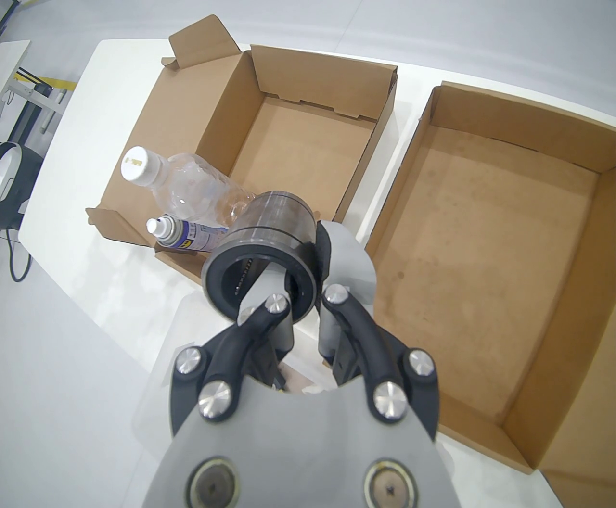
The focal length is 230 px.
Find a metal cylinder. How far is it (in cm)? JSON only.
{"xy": [276, 226], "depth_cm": 10.9}
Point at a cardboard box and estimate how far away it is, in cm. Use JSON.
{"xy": [491, 247], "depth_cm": 25.4}
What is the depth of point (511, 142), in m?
0.25
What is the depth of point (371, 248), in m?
0.26
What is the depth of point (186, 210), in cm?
21.6
